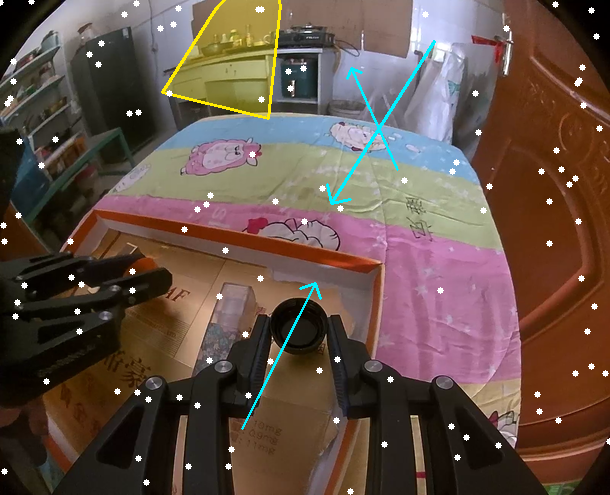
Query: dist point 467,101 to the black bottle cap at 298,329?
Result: Close to 1474 mm.
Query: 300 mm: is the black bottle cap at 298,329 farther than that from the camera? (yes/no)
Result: no
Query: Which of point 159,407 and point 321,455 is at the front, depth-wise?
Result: Point 159,407 is the nearer one.
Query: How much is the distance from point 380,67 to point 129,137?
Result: I get 2429 mm.
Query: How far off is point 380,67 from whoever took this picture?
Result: Around 1178 mm.
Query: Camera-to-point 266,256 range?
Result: 159 mm or so.
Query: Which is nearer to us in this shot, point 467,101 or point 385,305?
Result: I'd say point 385,305.
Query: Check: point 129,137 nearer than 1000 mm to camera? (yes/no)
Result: no
